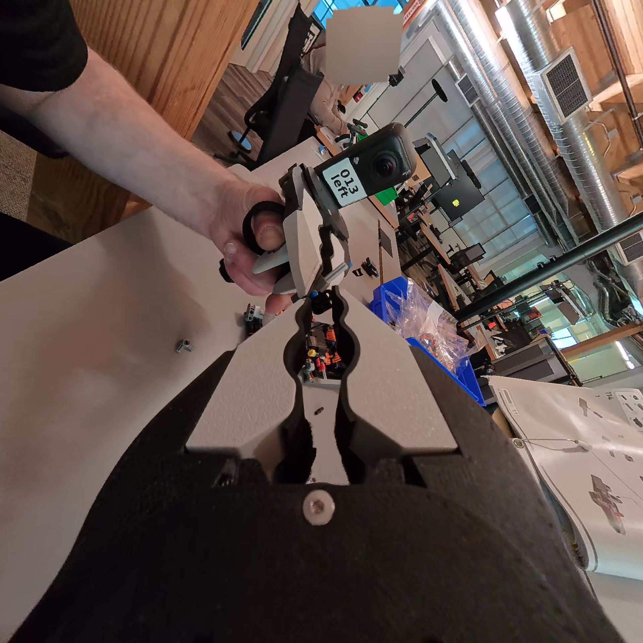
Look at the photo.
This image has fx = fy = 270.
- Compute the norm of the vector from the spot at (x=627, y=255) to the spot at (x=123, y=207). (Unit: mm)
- 6544 mm
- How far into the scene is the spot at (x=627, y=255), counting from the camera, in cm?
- 431.1 cm
